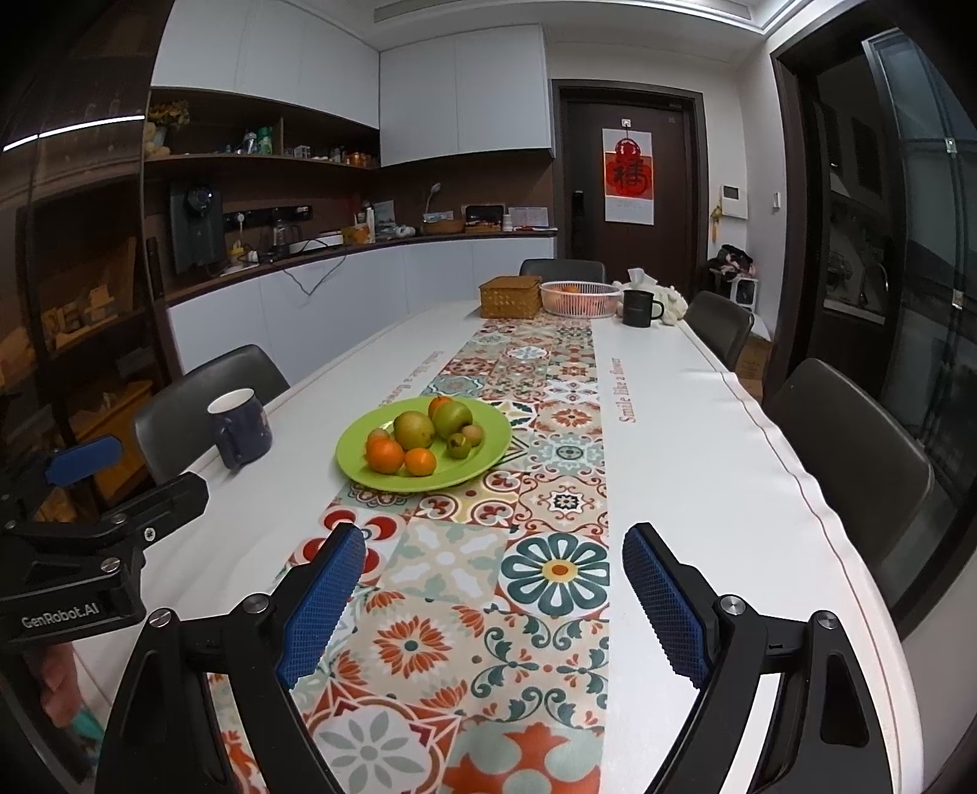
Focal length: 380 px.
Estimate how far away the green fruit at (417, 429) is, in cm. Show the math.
Physical size ~ 5.1 cm
Opposite edges: (393, 433), (434, 427)
Size in the image = sqrt((434 - 393)**2 + (433 - 427)**2) = 41 px
Distance from the camera = focal length * physical size / size in the image = 380 * 5.1 / 41 = 47.3 cm
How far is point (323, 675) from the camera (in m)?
0.207
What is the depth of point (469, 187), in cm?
206.1
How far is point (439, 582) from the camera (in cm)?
29.1
